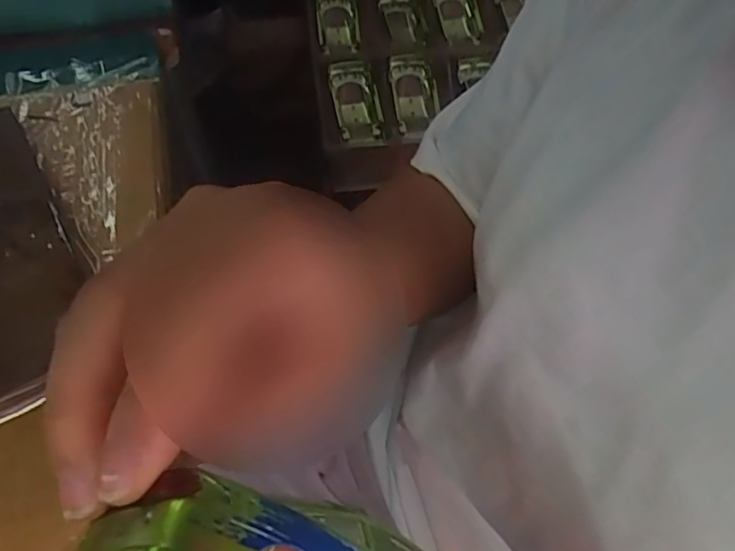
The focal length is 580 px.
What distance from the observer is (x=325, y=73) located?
712 millimetres

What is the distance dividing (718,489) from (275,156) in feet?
3.492

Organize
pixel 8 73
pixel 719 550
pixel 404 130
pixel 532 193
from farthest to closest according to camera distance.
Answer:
1. pixel 404 130
2. pixel 8 73
3. pixel 532 193
4. pixel 719 550

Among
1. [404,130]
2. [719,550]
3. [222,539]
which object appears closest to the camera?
[222,539]

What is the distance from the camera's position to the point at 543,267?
0.233 m

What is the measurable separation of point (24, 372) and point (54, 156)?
116 millimetres

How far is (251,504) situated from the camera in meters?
0.113

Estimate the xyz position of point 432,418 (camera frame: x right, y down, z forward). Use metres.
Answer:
(0.034, 0.074, 0.304)

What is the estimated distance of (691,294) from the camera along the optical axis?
0.197m

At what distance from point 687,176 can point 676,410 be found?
0.262 feet

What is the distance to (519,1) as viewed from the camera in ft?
2.585

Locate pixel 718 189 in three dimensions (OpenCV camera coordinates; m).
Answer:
(0.112, -0.027, 0.186)

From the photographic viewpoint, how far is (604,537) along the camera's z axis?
8.60 inches

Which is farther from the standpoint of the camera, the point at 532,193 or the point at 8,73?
the point at 8,73

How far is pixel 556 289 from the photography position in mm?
231

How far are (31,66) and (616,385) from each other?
332 millimetres

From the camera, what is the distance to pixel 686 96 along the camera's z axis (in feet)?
0.628

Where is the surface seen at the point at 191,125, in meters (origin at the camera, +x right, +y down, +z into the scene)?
(-0.279, -0.237, 0.925)

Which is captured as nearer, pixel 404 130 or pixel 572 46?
pixel 572 46

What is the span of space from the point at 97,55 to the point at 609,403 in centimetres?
31.2

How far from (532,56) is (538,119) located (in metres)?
0.031

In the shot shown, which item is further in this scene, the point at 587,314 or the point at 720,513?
the point at 587,314

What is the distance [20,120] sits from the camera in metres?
0.298
